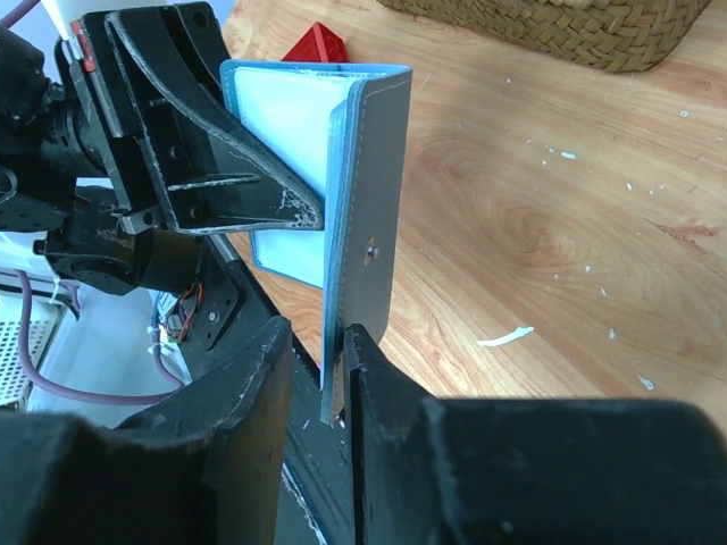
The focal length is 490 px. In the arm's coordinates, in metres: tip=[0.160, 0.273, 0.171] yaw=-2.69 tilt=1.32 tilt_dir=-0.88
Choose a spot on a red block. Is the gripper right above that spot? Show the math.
Red block: at (318, 48)
Spot straight below the gripper: (531, 377)
Error right in the image ≈ -0.121 m
Error up in the image ≈ 0.274 m
Image right, in the arm's axes = (cos(yaw), sin(yaw)) = (cos(-2.69), sin(-2.69)) = (-0.900, -0.436)
Image up, in the arm's axes = (-sin(yaw), cos(yaw)) = (0.436, -0.900)
Move = error right × image right + error up × image up = -0.121 × (-0.900, -0.436) + 0.274 × (0.436, -0.900) = (0.228, -0.194) m
Target = tip + move = (0.160, 0.273) + (0.228, -0.194) = (0.388, 0.079) m
Distance to move = √(0.228² + (-0.194)²) = 0.299 m
Lined up (within 0.02 m)? 0.299 ≥ 0.02, so no
